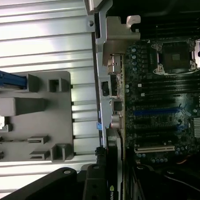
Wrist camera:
Between the gpu at 112,167 and point 198,130, the one lying at greater depth is point 198,130.
The camera sees point 53,71 at a depth of 40.9 cm.
The depth of point 94,81 is 40.6 cm.
Point 197,104 appears at a camera distance of 37.3 cm.
Point 180,133 is at a depth of 37.6 cm.
